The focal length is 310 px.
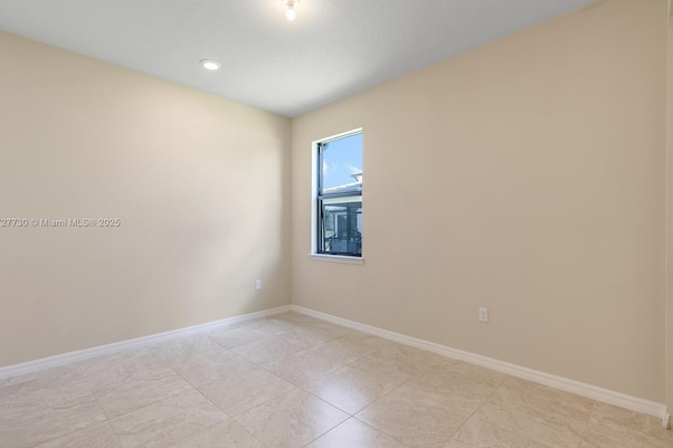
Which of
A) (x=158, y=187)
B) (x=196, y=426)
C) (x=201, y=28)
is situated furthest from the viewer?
(x=158, y=187)

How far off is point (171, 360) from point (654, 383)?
3.53 m

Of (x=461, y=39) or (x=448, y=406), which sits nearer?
(x=448, y=406)

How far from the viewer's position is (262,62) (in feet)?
9.61

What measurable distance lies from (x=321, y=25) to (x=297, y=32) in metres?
0.21

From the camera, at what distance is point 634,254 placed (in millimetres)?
2013

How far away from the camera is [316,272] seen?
162 inches

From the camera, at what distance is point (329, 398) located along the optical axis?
2161mm

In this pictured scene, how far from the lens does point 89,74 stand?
2832 mm

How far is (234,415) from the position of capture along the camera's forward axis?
1.97m

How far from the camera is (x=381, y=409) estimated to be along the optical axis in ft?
6.62

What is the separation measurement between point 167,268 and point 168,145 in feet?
4.29

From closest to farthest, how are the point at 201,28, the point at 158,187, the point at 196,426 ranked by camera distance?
the point at 196,426 < the point at 201,28 < the point at 158,187

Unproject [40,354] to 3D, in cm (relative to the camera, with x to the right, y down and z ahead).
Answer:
(-245, 108, 259)

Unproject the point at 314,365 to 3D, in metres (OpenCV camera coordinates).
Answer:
(-0.19, 1.21, 2.68)

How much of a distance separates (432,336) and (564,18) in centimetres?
274

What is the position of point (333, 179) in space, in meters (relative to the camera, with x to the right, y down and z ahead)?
(-0.04, -0.59, 4.15)

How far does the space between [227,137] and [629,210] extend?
3788mm

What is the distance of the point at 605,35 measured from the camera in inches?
83.4

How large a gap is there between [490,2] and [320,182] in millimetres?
2681

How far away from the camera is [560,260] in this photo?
2273mm

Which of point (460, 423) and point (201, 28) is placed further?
point (201, 28)

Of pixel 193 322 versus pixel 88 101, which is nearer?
pixel 88 101
